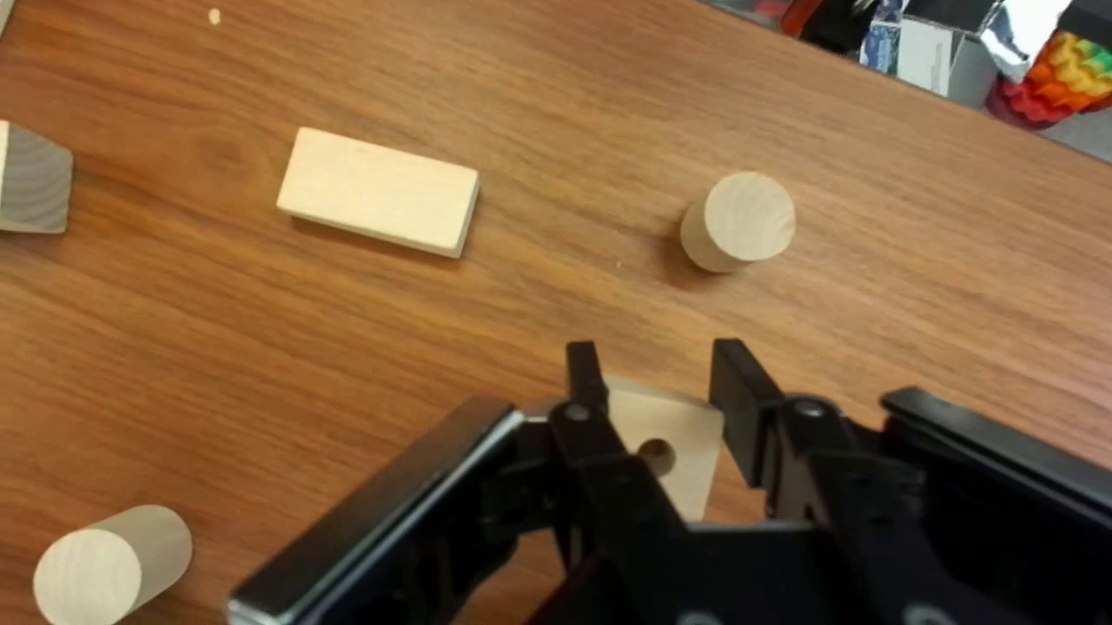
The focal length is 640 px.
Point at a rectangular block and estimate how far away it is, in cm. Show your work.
Pixel: (380, 192)
Edges: (287, 167), (471, 216)
Span in pixels = sqrt((471 - 287)^2 + (216 - 167)^2) = 190 px
Real span: about 6.1 cm
Distance = focal length * real span / span in pixels = 640 * 6.1 / 190 = 20.5 cm
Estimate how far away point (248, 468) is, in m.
0.213
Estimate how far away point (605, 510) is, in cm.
9.1
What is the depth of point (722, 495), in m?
0.109
